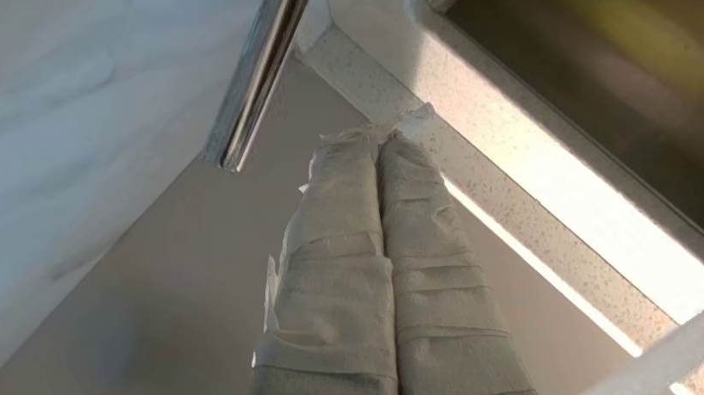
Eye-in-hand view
**Question:** Please tell me the depth of the spot at (306, 136) as seen from the camera.
(a) 533 millimetres (b) 271 millimetres (c) 1049 millimetres
**Answer:** a

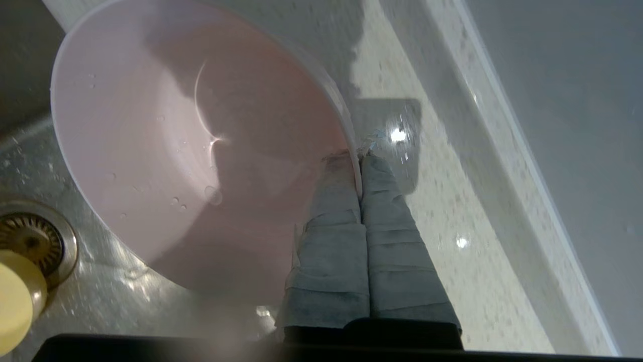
**Question:** Please tell me the depth of the spot at (72, 196) as seen from the camera.
(a) 361 millimetres (b) 89 millimetres (c) 179 millimetres (d) 44 millimetres
**Answer:** a

